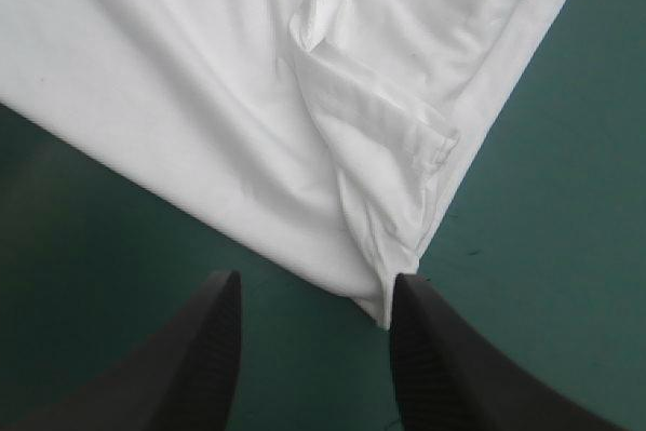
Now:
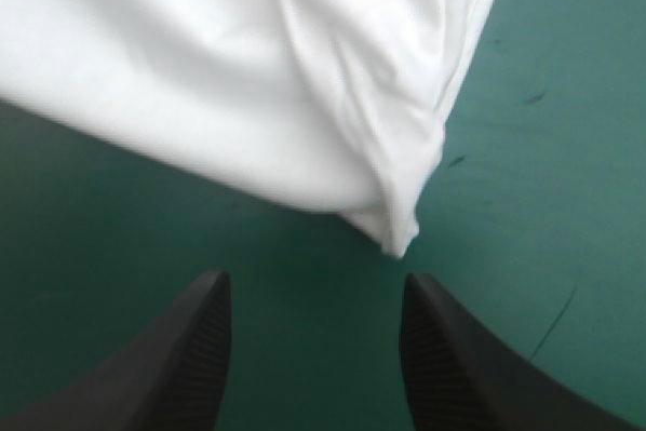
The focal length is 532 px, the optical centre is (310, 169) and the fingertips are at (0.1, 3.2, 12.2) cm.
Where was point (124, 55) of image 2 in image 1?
[240, 187]
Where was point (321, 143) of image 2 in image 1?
[349, 256]
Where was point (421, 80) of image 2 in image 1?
[410, 234]
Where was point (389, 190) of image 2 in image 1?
[386, 289]
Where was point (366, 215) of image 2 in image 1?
[369, 302]
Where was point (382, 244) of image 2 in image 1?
[377, 320]
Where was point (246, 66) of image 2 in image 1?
[313, 206]
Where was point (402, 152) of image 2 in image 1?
[395, 269]
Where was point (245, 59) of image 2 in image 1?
[312, 203]
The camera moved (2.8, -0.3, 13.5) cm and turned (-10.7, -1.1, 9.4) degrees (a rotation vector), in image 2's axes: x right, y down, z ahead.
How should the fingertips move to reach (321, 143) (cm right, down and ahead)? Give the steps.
Same point in image 1: (349, 256)
Lens distortion: small
With the camera's turn undone = (349, 256) rotated by (10.7, 1.1, -9.4) degrees = (364, 148)
Disparity in x = 364 - 321 = 43 px
Pixels from centre = 364 - 310 = 54 px
Depth = (focal length × move right - pixels from centre × move ahead) / disparity = (532 × 2.8 - 54 × 13.5) / 43 = (1489.6 - 729) / 43 = 760.6 / 43 = 17.7 cm
Right of the camera = (x - centre x) × depth / focal length = (321 - 310) × 17.7 / 532 = 0.4 cm
Down from the camera = (y - centre y) × depth / focal length = (143 - 169) × 17.7 / 532 = -0.9 cm
Offset = (right, down, depth) - fingertips = (0.4, -0.9, 17.7) - (0.1, 3.2, 12.2) = (0.3, -4.1, 5.5) cm
Is that point where the fingertips would close? no
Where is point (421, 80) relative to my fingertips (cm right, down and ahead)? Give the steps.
Same point in image 1: (410, 234)
Lens distortion: small
With the camera's turn undone = (410, 234) rotated by (10.7, 1.1, -9.4) degrees = (421, 117)
Disparity in y = 117 - 80 = 37 px
Pixels from centre = 117 - 169 = -52 px
Depth = (focal length × move down - pixels from centre × move ahead) / disparity = (532 × (-0.3) - (-52) × 13.5) / 37 = (-159.6 - (-702)) / 37 = 542.4 / 37 = 14.7 cm
Right of the camera = (x - centre x) × depth / focal length = (421 - 310) × 14.7 / 532 = 3.1 cm
Down from the camera = (y - centre y) × depth / focal length = (80 - 169) × 14.7 / 532 = -2.5 cm
Offset = (right, down, depth) - fingertips = (3.1, -2.5, 14.7) - (0.1, 3.2, 12.2) = (3.0, -5.7, 2.5) cm
Is that point where the fingertips would close? no
